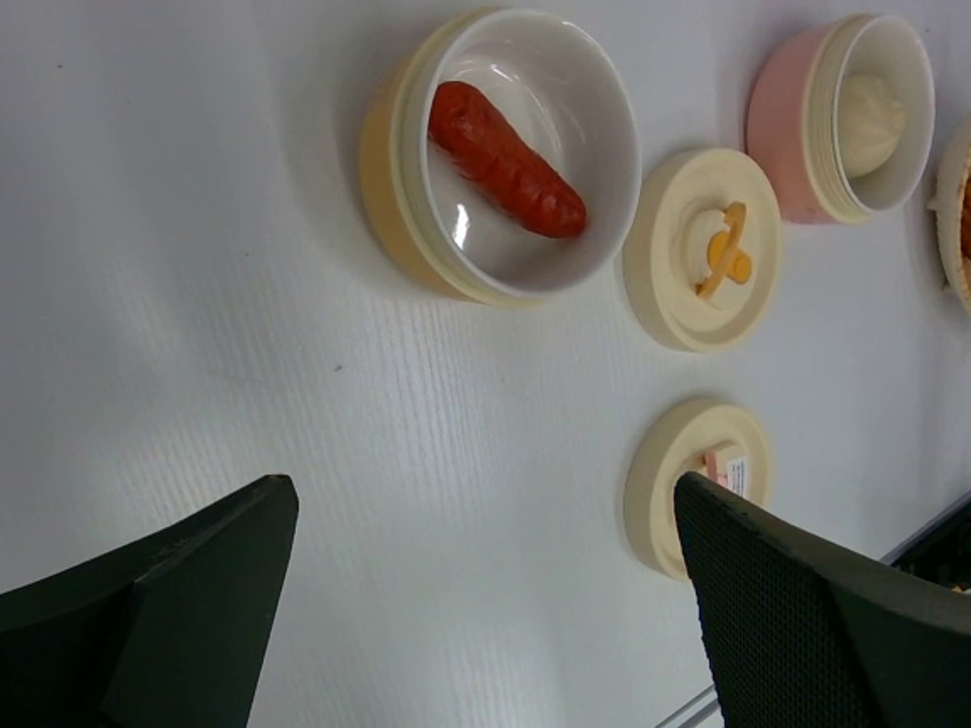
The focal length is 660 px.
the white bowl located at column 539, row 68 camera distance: 28.2 cm
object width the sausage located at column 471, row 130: 2.5 cm
